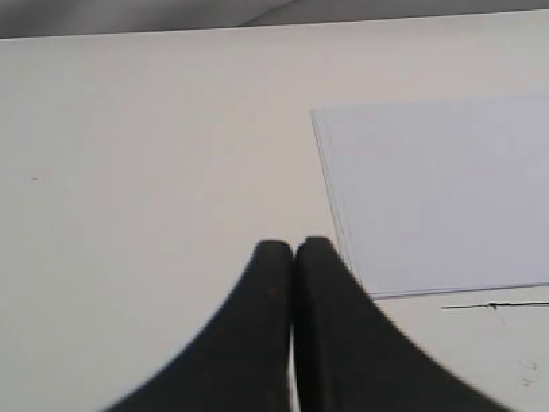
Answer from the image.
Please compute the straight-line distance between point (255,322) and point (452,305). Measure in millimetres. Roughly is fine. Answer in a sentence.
I get 299mm.
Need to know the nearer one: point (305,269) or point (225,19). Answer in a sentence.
The closer one is point (305,269).
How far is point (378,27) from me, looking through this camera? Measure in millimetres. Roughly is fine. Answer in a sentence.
Its depth is about 655mm.
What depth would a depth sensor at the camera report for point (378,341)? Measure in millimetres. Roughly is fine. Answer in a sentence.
The depth is 84mm.
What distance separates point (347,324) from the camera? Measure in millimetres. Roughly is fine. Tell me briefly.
Estimated at 88mm.
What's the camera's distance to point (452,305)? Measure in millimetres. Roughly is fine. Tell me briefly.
Estimated at 368mm.
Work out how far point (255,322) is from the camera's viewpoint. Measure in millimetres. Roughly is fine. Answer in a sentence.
Its depth is about 89mm.
